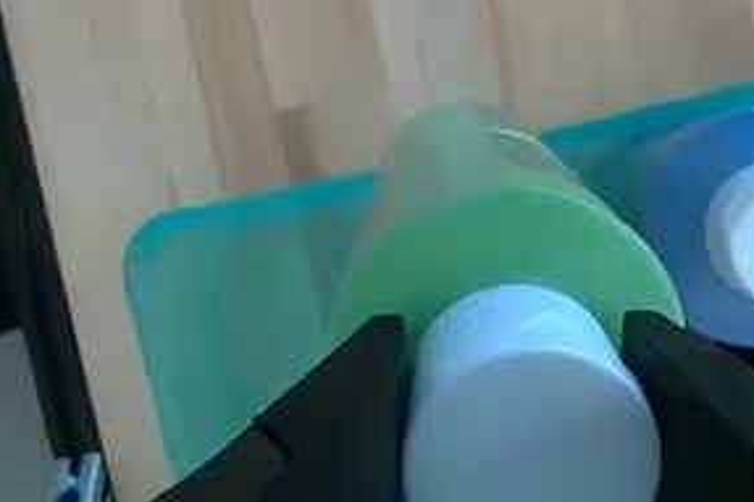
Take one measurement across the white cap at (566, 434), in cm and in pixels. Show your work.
Real size ~ 2.6 cm
Opposite edges: (411, 413), (658, 447)
Apparent size = sqrt((658 - 411)**2 + (447 - 413)**2) = 249 px
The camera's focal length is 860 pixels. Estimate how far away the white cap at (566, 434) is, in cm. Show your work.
Distance = focal length * real size / apparent size = 860 * 2.6 / 249 = 9.0 cm
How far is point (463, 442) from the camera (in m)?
0.088
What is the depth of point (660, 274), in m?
0.111
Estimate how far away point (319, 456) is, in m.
0.069
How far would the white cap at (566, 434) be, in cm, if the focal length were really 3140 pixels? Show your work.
Distance = focal length * real size / apparent size = 3140 * 2.6 / 249 = 32.8 cm
